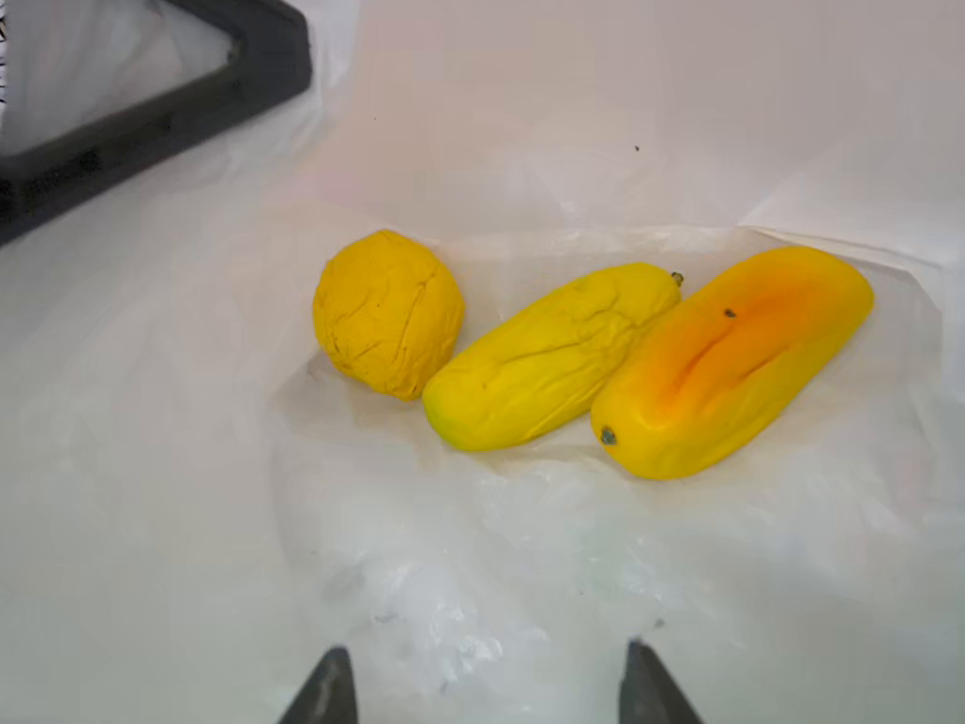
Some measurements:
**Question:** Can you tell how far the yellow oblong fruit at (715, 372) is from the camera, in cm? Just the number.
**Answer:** 23.1

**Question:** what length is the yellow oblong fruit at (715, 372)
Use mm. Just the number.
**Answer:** 115

